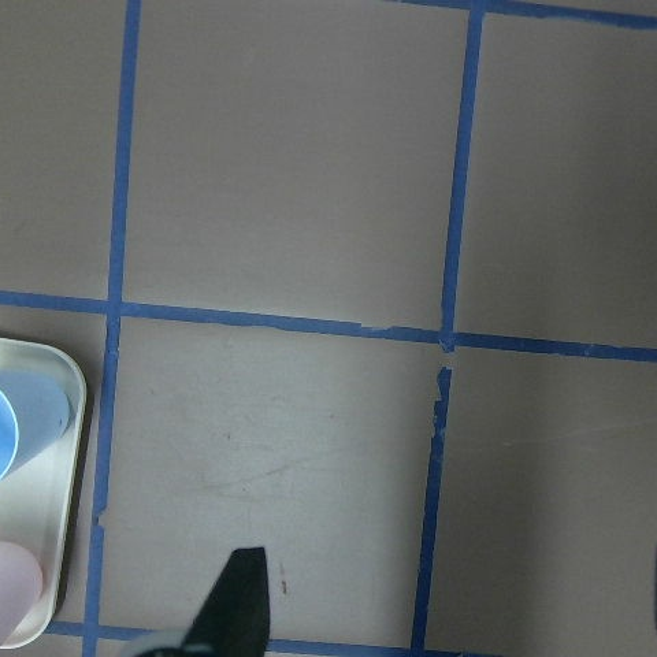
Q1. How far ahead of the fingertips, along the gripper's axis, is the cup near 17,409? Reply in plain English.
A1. For the fingertips to be even with the cup near 17,409, the arm must advance 21.3 cm.

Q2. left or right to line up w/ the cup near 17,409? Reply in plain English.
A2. With respect to the fingers, the cup near 17,409 is located on the left.

